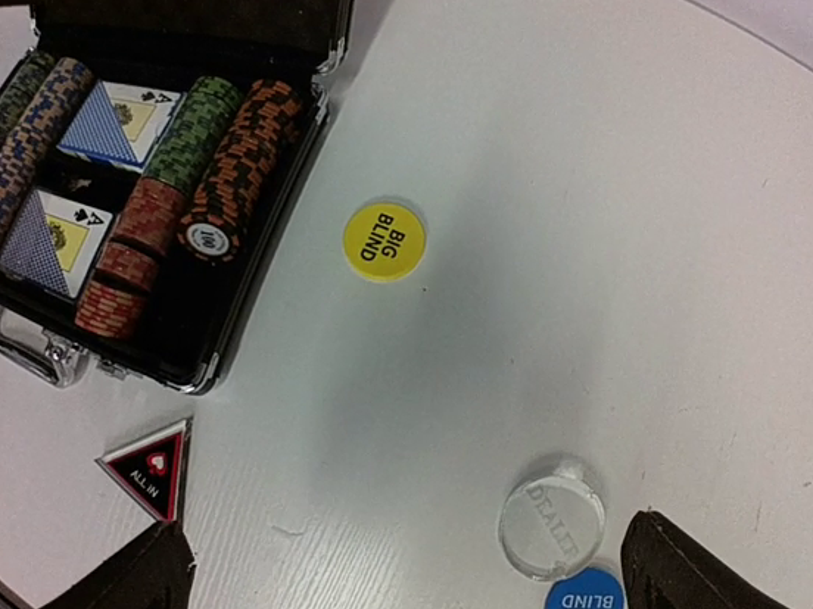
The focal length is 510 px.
left or right from the jaws to the yellow disc seen at (385, 239) ... left
lateral move to align with the case handle seen at (13, 346) ... left 27.3 cm
forward reach from the fingertips to the yellow disc seen at (385, 239) ... 23.1 cm
approach-axis distance from the jaw tips to the case handle seen at (13, 346) ... 17.8 cm
